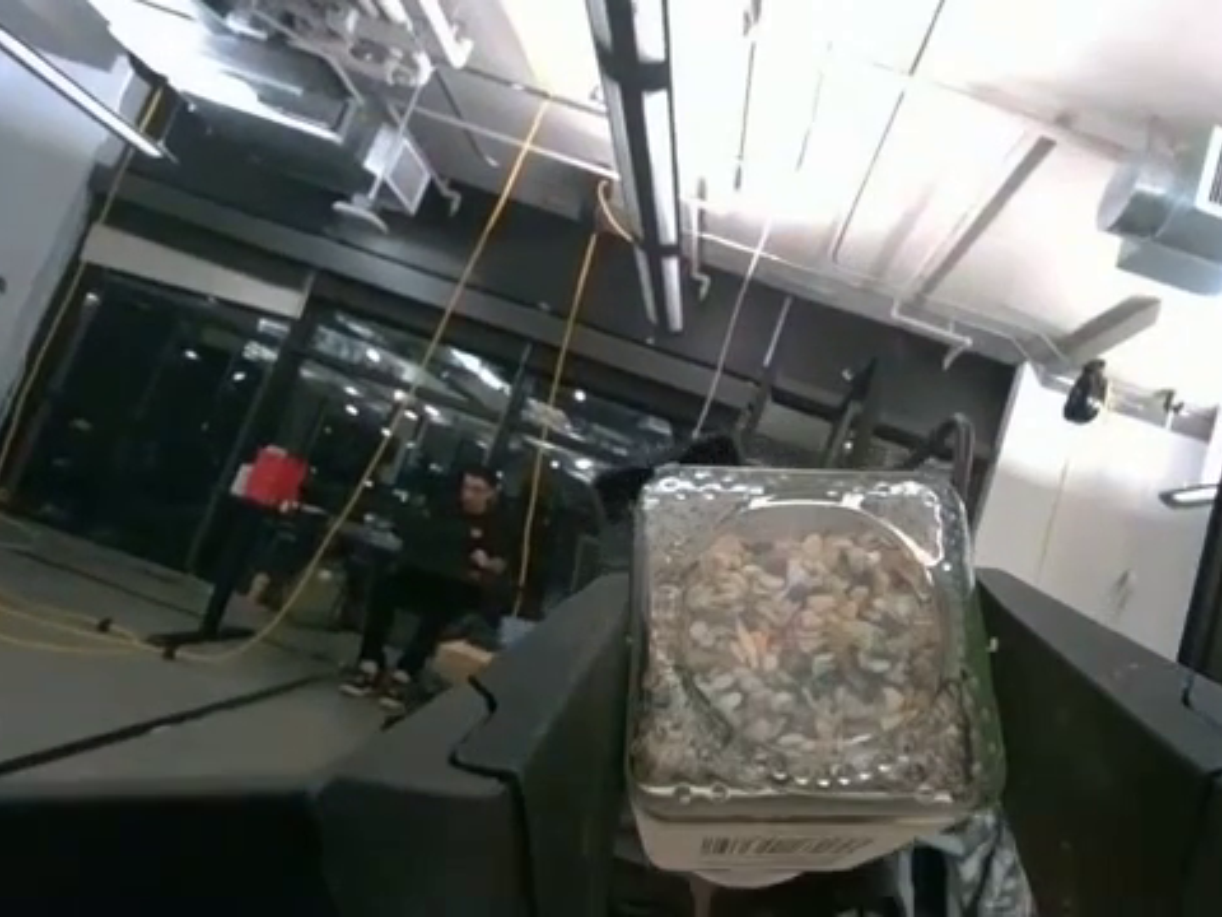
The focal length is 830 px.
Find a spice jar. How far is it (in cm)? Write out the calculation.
Position in the image: (813, 722)
Edges: (637, 671), (986, 671)
Size in the image = 986 - 637 = 349 px
True size ~ 3.9 cm
Depth = focal length * true size / size in the image = 830 * 3.9 / 349 = 9.3 cm
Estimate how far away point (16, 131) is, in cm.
419.2
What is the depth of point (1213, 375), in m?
3.967
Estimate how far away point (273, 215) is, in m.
4.790
